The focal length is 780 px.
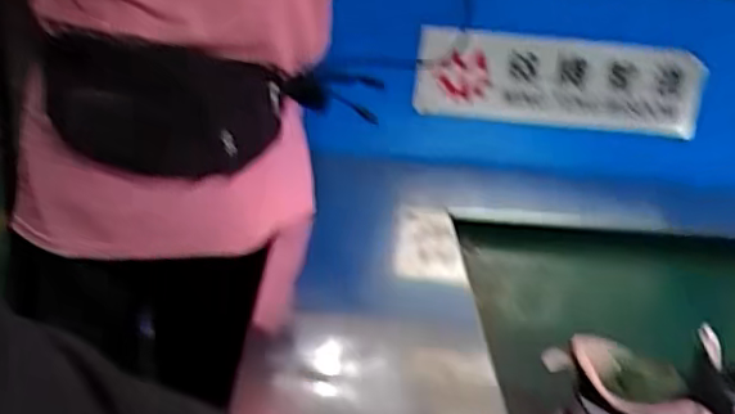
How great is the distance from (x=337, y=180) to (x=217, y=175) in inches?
19.13

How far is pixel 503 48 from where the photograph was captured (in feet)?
3.99

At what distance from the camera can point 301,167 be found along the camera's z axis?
0.98m

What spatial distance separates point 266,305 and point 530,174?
540mm

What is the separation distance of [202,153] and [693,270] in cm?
76.3

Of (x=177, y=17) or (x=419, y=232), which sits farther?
(x=419, y=232)

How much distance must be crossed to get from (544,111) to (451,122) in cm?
15.3

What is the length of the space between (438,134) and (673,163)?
397 millimetres

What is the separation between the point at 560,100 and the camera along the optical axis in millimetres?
1287

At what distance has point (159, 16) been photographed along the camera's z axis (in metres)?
0.79

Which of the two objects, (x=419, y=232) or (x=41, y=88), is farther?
(x=419, y=232)

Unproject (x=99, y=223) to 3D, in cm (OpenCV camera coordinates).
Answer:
(-29.6, 1.8, 86.6)

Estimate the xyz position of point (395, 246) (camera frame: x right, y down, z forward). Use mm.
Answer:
(48, 67, 1349)

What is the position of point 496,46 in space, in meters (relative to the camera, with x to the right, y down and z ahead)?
(0.199, -0.247, 1.208)

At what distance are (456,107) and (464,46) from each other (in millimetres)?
110

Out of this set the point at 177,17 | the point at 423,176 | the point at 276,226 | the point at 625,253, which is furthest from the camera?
the point at 423,176

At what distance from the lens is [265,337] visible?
0.99 m

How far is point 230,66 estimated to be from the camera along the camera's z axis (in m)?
0.83

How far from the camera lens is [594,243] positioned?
3.834 feet

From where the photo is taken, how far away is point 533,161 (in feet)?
4.34

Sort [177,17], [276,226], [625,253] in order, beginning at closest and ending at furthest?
1. [177,17]
2. [276,226]
3. [625,253]

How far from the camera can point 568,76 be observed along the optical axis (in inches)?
49.16
